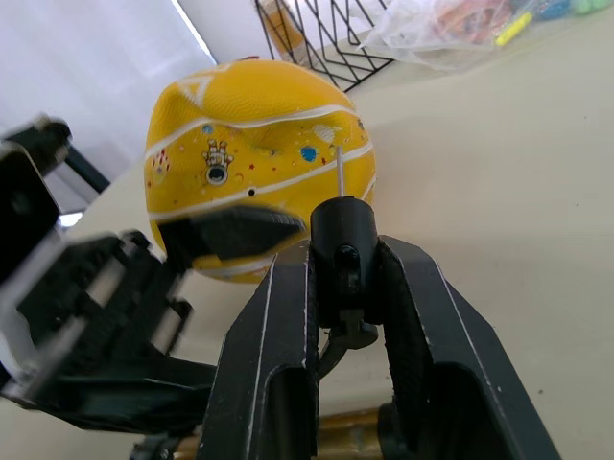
Q1. Which one's nearer, the spot at x=2, y=367 or the ball @ x=259, y=144?
A: the spot at x=2, y=367 B: the ball @ x=259, y=144
A1. A

Q2. Check whether the distance from the camera to the spot at x=239, y=220 is below 40 cm.
A: No B: Yes
A2. B

Q3. Tell me the distance from the viewpoint to the spot at x=22, y=356.
A: 28.7 cm B: 60.8 cm C: 13.6 cm D: 128.7 cm
A3. C

Q4. Work out which of the spot at x=89, y=419 and the spot at x=431, y=357 is closer to the camera.
A: the spot at x=89, y=419 B: the spot at x=431, y=357
A4. B

Q5. For this image, is the camera closer to the spot at x=579, y=344 or not, when compared with the spot at x=38, y=387?
A: Yes B: No
A5. B

